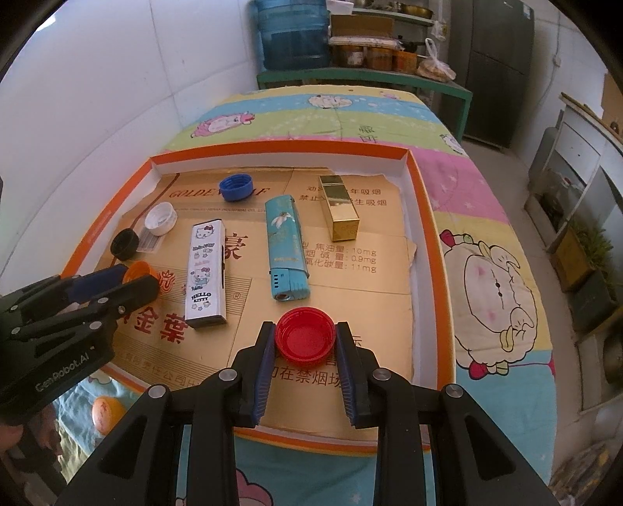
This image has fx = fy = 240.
Question: Give the 3D distance separating the red cap seen at column 306, row 332 and the cartoon-print quilt seen at column 494, row 382.
Answer: Roughly 4.9in.

Question: So how far away from us is the teal lighter in this picture?
Answer: Roughly 5.5in.

Question: Find the distance between the red cap and the camera.
Answer: Roughly 4.9in.

Question: How wide does the teal lighter measure?
Answer: Roughly 0.9in.

Question: How far back from the lens is the gold box?
Answer: Roughly 6.1in.

